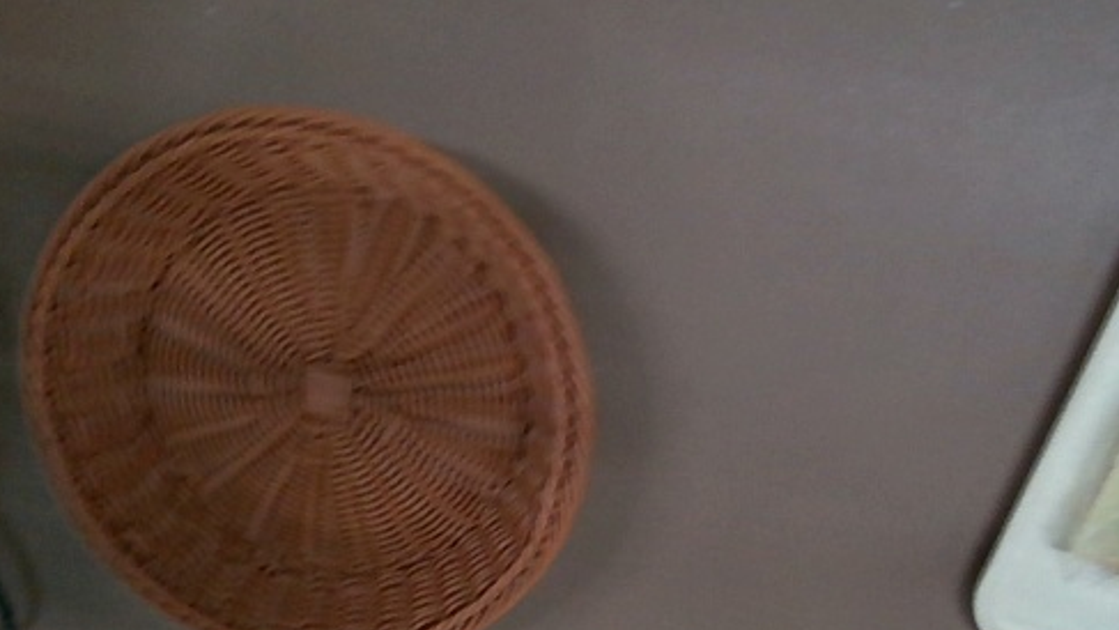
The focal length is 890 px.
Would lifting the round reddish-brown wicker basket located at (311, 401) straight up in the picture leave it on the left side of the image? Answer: Yes.
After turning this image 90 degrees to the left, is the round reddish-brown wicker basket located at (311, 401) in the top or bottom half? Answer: Bottom.
